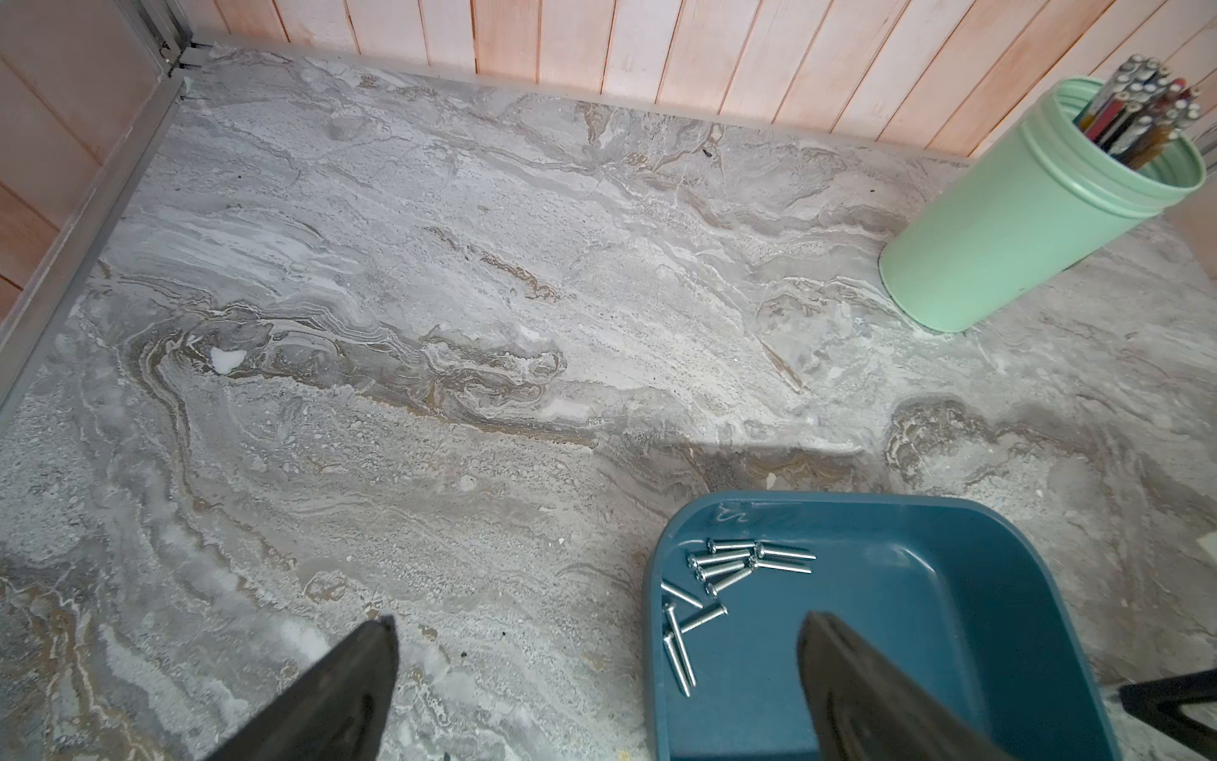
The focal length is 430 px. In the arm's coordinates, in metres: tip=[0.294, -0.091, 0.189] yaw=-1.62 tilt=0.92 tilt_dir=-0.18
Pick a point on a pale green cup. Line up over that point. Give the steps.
Pale green cup: at (1046, 199)
Where the gripper would land: (550, 615)
Error right in the picture ≈ 0.317 m
Error up in the picture ≈ 0.234 m
Picture right, in the arm's axes = (cos(yaw), sin(yaw)) = (cos(-1.62), sin(-1.62)) = (-0.049, -0.999)
Picture up, in the arm's axes = (-sin(yaw), cos(yaw)) = (0.999, -0.049)
Move = error right × picture right + error up × picture up = 0.317 × (-0.049, -0.999) + 0.234 × (0.999, -0.049) = (0.218, -0.328) m
Target = tip + move = (0.294, -0.091) + (0.218, -0.328) = (0.512, -0.419) m
Distance to move = √(0.218² + (-0.328)²) = 0.394 m
Lined up before moving (within 0.02 m)? 0.394 ≥ 0.02, so no
